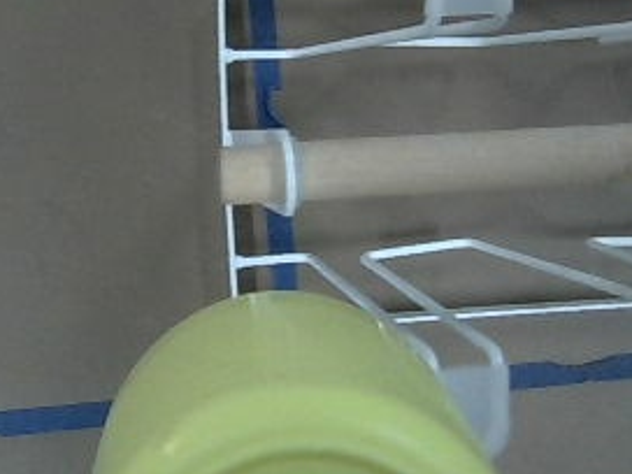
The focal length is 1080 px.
The z-distance from the camera to the surface at (212, 437) is 13.2 centimetres.
The z-distance from the camera to the surface at (584, 121) is 43.0 centimetres.
The z-distance from the camera to the surface at (135, 103) is 40.5 centimetres.
The z-distance from the camera to the surface at (328, 321) is 16.6 centimetres.
The z-distance from the camera to the surface at (263, 335) is 15.7 centimetres.
The z-distance from the camera to the surface at (619, 33) is 42.7 centimetres.
The surface at (135, 103) lies at a distance from the surface at (589, 328) of about 19.7 centimetres.
